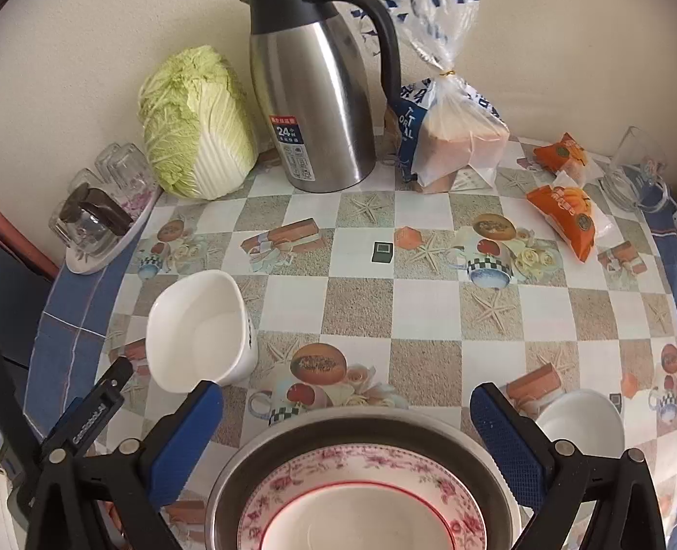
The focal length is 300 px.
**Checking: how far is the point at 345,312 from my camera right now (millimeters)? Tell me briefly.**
Somewhere near 291mm.

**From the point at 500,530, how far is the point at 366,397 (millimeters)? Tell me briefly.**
About 166mm.

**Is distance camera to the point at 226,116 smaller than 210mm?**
No.

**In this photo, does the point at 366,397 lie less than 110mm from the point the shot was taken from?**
No.

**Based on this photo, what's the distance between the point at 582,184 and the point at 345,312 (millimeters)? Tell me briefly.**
Straight line: 375mm.

